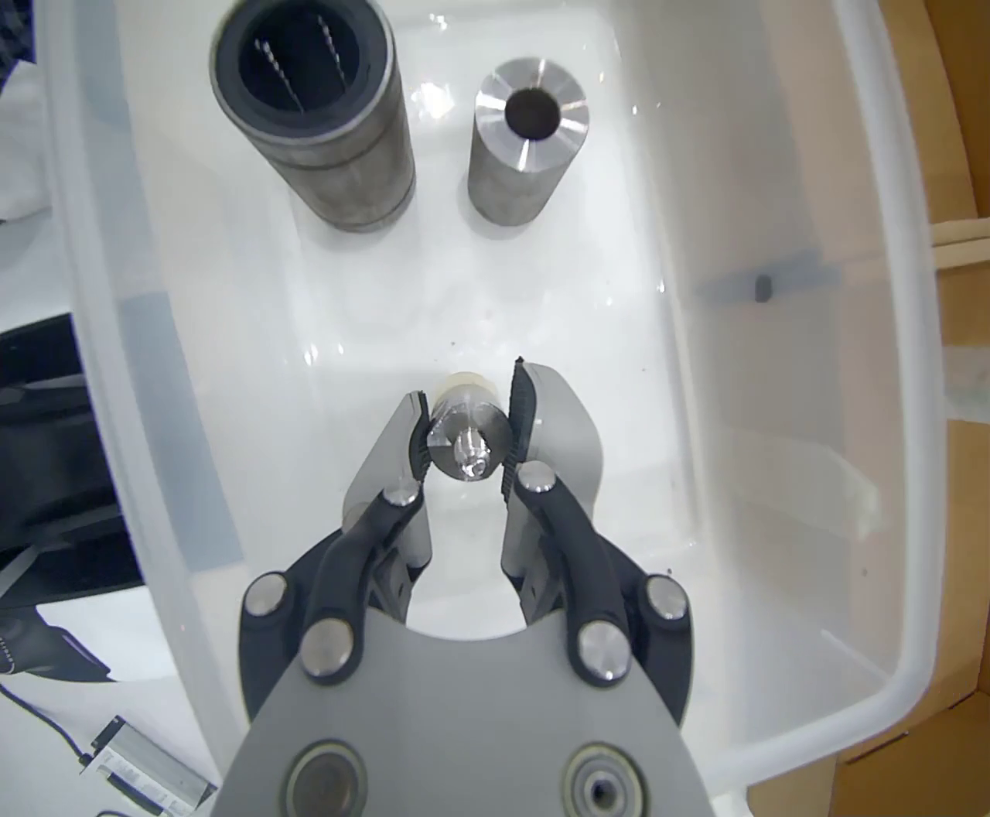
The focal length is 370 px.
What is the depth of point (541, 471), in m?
0.090
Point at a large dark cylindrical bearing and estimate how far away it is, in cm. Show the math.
Position in the image: (318, 116)
Edges: (236, 126), (402, 99)
Size in pixels = √((402 − 236)² + (126 − 99)²) = 168 px
True size ≈ 4.7 cm
Depth = focal length × true size / size in pixels = 370 × 4.7 / 168 = 10.4 cm
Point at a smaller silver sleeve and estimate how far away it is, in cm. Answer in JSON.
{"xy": [527, 139], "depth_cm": 12.3}
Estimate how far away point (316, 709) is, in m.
0.050
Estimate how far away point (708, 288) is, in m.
0.151
